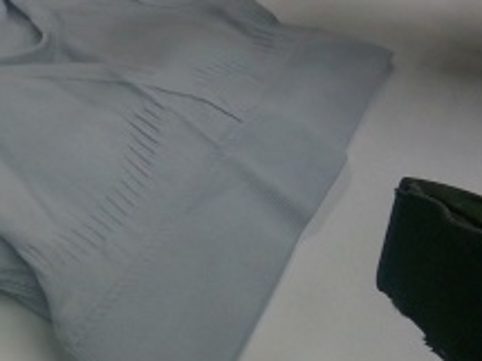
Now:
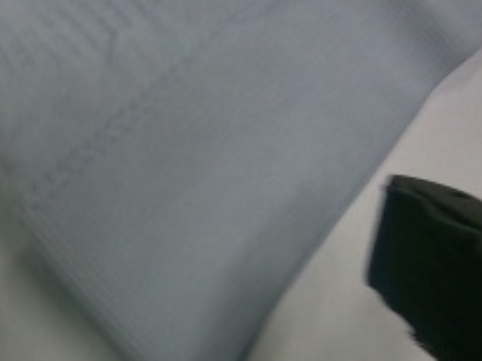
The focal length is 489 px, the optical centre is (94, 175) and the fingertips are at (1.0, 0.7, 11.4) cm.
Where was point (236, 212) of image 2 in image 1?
[191, 332]
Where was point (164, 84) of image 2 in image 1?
[137, 263]
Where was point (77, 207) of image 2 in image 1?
[98, 341]
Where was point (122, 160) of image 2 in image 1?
[121, 311]
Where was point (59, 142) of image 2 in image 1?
[85, 306]
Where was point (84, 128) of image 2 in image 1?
[97, 296]
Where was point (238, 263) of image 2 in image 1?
out of view
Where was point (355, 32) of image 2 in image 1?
[243, 212]
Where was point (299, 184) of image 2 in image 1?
[226, 310]
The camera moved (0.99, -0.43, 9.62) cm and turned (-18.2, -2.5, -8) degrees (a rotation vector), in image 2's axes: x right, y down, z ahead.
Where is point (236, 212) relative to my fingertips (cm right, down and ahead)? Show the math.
Match in image 1: (191, 332)
Lens distortion: small
Without the rotation = (191, 332) rotated by (18.2, 2.5, 8) degrees = (197, 185)
Disparity in x = 197 − 236 = -39 px
Pixels from centre = 197 − 94 = 103 px
Depth = (focal length × move right − pixels from centre × move ahead) ÷ disparity = (489 × 0.99 − 103 × 9.62) ÷ (-39) = (484.11 − 990.86) ÷ (-39) = -506.75 ÷ (-39) = 13.0 cm
Right of the camera = (x − centre x) × depth ÷ focal length = (236 − 94) × 13.0 ÷ 489 = 3.8 cm
Down from the camera = (y − centre y) × depth ÷ focal length = (212 − 175) × 13.0 ÷ 489 = 1.0 cm
Offset = (right, down, depth) − fingertips = (3.8, 1.0, 13.0) − (1.0, 0.7, 11.4) = (2.8, 0.3, 1.6) cm
Between the fingers? maybe
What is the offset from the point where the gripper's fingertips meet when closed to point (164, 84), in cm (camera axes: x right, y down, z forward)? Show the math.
Match in image 1: (137, 263)
Lens distortion: small, but the shift is too small to rely on once the turn is undone
Depth by eye ≈ 13.5 cm
Right of the camera = (x − centre x) × depth ÷ focal length = (164 − 94) × 13.5 ÷ 489 = 1.9 cm
Down from the camera = (y − centre y) × depth ÷ focal length = (84 − 175) × 13.5 ÷ 489 = -2.5 cm
Offset = (right, down, depth) − fingertips = (1.9, -2.5, 13.5) − (1.0, 0.7, 11.4) = (0.9, -3.2, 2.1) cm
Between the fingers? no
